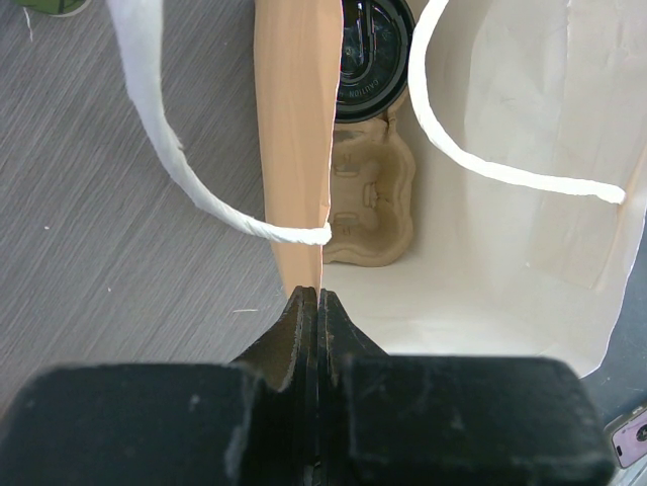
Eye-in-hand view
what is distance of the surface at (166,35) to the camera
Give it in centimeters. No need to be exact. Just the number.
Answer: 32
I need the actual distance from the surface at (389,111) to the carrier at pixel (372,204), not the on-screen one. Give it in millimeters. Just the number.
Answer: 83
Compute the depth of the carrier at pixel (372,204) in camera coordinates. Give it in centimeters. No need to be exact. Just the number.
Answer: 37
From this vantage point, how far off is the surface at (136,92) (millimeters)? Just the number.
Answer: 328
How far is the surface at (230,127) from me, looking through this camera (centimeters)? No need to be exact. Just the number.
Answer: 35
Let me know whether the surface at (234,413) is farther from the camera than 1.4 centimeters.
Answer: Yes
